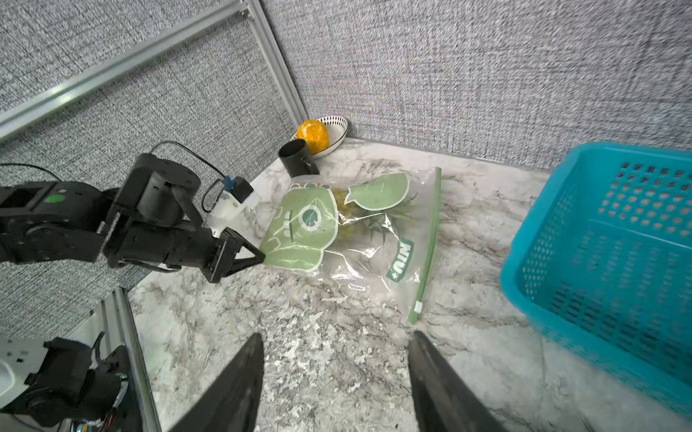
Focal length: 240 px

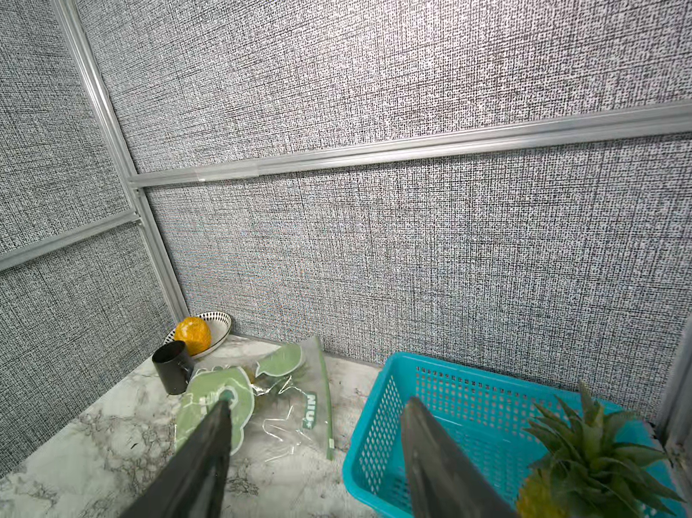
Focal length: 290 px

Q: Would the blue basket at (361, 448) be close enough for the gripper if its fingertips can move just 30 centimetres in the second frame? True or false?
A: False
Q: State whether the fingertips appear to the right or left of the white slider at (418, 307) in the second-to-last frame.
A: left
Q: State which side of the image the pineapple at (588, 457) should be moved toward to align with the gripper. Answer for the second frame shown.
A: left
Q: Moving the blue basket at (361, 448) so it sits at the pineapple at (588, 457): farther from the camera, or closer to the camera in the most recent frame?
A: closer
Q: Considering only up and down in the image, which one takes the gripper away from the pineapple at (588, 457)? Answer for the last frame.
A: up
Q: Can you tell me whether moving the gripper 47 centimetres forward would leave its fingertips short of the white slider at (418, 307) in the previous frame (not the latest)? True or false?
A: False
